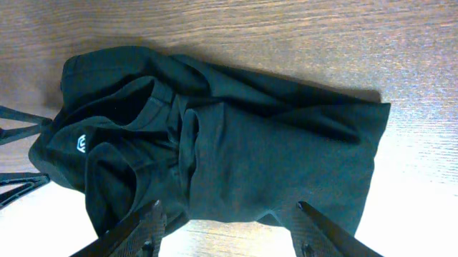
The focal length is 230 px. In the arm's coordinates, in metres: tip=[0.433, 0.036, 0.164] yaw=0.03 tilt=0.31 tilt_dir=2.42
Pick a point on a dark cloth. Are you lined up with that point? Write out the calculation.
Dark cloth: at (230, 142)
Where the gripper would land: (258, 136)
Error right in the picture ≈ -0.026 m
Error up in the picture ≈ -0.007 m
Picture right, in the arm's axes = (cos(yaw), sin(yaw)) = (cos(0.03), sin(0.03)) = (1.000, 0.030)
Picture up, in the arm's axes = (-sin(yaw), cos(yaw)) = (-0.030, 1.000)
Move = error right × picture right + error up × picture up = -0.026 × (1.000, 0.030) + (-0.007) × (-0.030, 1.000) = (-0.026, -0.008) m
Target = tip + move = (0.433, 0.036) + (-0.026, -0.008) = (0.407, 0.028) m
Length of the move = √((-0.026)² + (-0.008)²) = 0.027 m
Lined up (within 0.02 m)? 0.027 ≥ 0.02, so no
